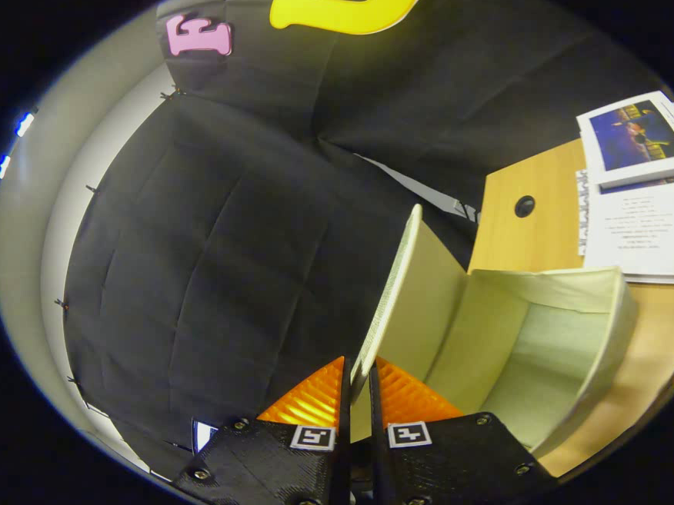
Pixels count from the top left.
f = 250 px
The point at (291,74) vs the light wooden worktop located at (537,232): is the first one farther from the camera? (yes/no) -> Yes
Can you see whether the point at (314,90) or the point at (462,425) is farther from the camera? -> point at (314,90)
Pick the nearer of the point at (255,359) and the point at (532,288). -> point at (532,288)
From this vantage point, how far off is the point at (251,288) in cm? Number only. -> 85.7
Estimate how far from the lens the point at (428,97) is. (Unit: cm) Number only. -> 48.5
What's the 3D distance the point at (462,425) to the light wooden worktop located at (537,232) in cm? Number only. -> 48.8
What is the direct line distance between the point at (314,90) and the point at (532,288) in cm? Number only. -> 81.2
